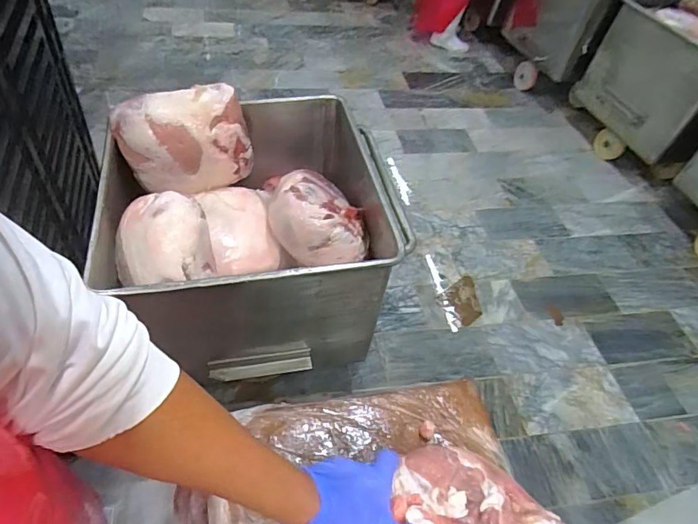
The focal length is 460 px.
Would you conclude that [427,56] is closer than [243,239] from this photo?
No

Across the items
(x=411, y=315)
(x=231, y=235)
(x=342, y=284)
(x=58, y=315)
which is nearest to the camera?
(x=58, y=315)

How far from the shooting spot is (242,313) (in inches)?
39.55

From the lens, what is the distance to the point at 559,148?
2254 mm

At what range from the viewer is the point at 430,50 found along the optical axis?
262.8cm

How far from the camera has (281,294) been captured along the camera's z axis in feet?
3.213

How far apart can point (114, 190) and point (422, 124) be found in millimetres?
1537

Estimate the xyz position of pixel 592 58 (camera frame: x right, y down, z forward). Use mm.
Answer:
(1056, -892, 2131)

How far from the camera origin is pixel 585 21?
208.2 cm

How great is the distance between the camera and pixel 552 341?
1655mm

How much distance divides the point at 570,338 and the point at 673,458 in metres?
0.425

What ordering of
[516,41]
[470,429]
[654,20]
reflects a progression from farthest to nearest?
[516,41] → [654,20] → [470,429]

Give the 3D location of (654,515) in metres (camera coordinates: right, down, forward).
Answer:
(0.550, 0.461, 0.896)

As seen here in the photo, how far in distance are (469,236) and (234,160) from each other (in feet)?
3.579

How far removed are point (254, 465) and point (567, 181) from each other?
210.2 cm

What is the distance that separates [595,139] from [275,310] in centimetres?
188.6

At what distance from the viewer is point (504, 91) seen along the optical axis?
2.494m

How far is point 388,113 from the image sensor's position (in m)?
2.382

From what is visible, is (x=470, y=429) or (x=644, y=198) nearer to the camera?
(x=470, y=429)

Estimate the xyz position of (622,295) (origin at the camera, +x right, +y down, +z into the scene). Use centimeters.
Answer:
(100.0, 12.3, 180.9)

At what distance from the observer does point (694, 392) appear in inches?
62.57

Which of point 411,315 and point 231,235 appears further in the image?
point 411,315

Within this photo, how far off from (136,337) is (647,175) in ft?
7.807
